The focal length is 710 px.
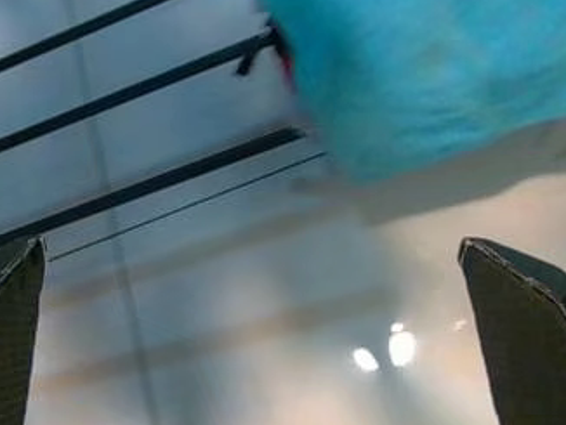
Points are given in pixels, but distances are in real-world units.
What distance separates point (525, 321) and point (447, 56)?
505 millimetres

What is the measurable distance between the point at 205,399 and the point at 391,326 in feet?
0.642

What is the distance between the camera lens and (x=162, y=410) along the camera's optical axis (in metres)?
0.710

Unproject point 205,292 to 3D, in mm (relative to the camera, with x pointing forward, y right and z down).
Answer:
(741, -81, 83)

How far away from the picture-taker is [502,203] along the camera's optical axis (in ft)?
2.275

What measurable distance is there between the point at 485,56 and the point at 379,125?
0.098 m

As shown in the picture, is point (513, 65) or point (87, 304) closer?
point (513, 65)

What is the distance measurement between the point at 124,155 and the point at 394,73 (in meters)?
0.367

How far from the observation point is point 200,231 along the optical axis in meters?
0.763

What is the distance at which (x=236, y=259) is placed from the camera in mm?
746

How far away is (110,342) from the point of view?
2.448 feet

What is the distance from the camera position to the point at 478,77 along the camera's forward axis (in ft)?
1.893

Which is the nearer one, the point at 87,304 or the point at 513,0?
the point at 513,0

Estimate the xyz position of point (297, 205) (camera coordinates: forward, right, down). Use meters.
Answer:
(0.747, 0.016, -0.009)

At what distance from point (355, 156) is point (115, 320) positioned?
0.329 m

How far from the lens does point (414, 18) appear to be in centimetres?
57.8

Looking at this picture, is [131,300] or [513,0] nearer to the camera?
[513,0]

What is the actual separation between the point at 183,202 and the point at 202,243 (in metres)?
0.054

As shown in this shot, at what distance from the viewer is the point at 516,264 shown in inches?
4.21

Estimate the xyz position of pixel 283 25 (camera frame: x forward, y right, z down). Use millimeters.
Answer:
(614, 1, -167)

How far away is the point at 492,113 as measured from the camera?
1.945 feet
